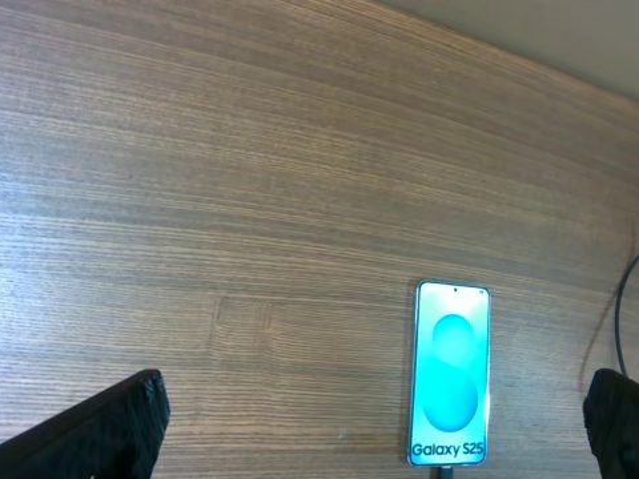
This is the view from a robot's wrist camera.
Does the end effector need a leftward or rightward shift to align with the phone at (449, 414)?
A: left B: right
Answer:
B
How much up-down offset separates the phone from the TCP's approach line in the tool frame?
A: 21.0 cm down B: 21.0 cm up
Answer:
A
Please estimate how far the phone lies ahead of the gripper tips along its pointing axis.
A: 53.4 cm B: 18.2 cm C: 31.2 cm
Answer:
B
